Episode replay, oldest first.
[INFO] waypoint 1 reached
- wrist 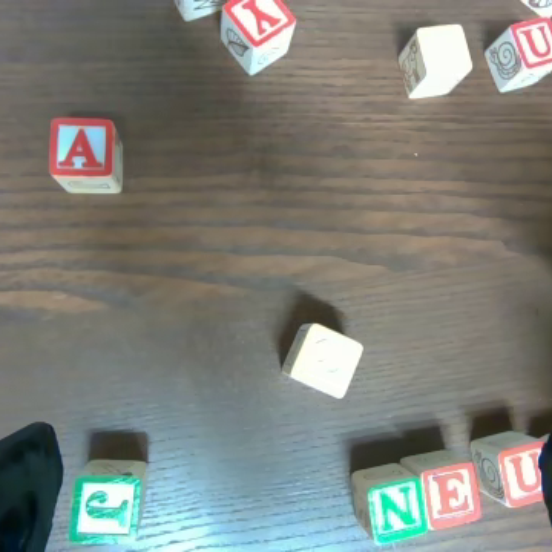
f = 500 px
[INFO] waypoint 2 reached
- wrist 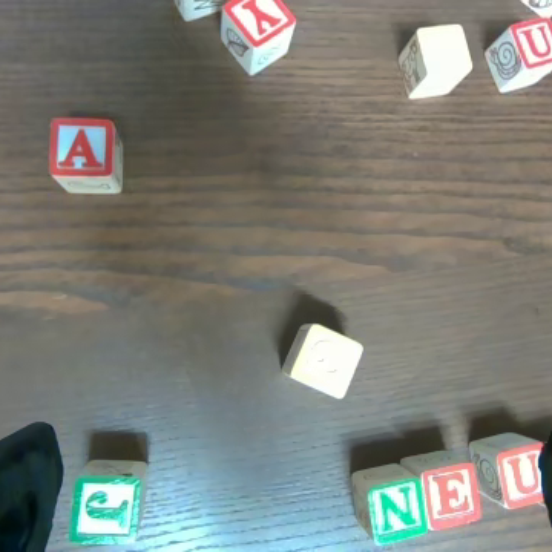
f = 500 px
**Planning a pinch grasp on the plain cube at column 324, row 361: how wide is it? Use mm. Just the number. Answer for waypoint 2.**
36

